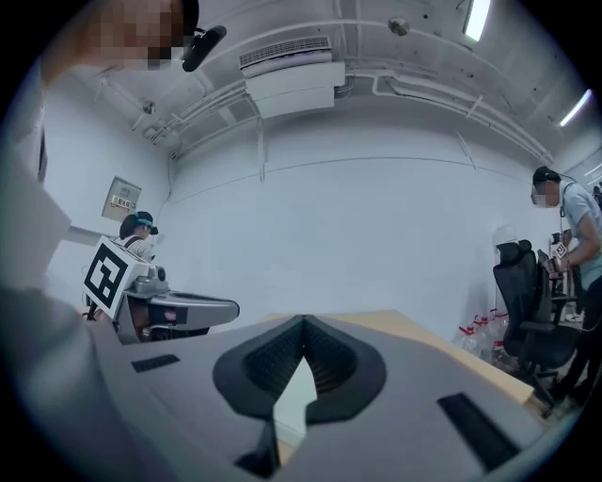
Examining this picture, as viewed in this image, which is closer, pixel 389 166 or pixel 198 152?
pixel 389 166

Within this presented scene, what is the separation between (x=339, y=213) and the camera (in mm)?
1167

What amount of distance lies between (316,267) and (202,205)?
1517 millimetres

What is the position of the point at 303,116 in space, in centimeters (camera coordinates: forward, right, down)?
(146.9, 1.2, -161.8)

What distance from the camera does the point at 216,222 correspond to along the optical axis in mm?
1397

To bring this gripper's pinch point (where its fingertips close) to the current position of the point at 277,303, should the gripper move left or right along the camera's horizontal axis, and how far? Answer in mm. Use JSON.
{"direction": "left", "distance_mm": 207}

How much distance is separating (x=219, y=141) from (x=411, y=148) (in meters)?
2.498

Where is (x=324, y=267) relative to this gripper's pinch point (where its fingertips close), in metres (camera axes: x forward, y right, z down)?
(1.010, 0.187, 0.151)

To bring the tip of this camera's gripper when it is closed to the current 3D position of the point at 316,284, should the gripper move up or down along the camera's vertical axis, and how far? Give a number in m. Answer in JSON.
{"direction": "down", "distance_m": 0.286}

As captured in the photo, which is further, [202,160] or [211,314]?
[202,160]

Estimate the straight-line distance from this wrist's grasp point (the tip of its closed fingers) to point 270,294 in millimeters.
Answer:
1153

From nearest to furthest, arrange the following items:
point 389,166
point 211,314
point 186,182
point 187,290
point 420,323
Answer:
point 211,314
point 420,323
point 389,166
point 187,290
point 186,182

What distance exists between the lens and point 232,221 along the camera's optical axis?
1.354m

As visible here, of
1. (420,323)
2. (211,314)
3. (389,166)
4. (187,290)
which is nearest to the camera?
(211,314)

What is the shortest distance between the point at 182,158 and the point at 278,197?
2118mm

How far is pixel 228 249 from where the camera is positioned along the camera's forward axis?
1.311m

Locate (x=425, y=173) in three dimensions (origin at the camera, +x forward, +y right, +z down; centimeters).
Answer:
(106.5, 122.2, -68.2)

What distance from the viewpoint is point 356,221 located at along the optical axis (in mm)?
1129

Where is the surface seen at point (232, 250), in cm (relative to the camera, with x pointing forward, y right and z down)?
(129.7, -67.7, 8.3)

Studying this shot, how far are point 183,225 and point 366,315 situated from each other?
2198 millimetres

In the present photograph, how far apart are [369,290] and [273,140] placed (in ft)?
6.137

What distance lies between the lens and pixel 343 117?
4.452 feet

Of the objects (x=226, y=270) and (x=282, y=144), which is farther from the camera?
(x=282, y=144)

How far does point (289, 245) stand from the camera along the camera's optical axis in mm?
1199

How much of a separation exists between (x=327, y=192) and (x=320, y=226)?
1.059 feet

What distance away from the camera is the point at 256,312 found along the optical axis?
45.36 inches

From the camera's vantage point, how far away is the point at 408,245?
39.86 inches
